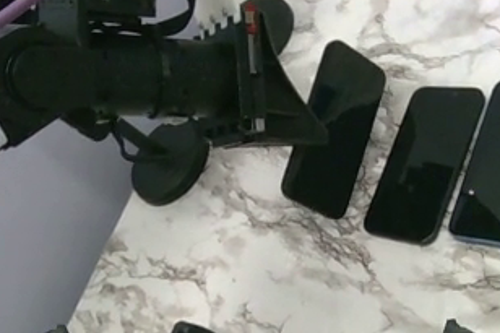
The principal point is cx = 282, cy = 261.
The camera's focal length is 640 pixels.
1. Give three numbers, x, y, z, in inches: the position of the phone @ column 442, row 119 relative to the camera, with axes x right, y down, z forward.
[5.6, -4.9, 22.1]
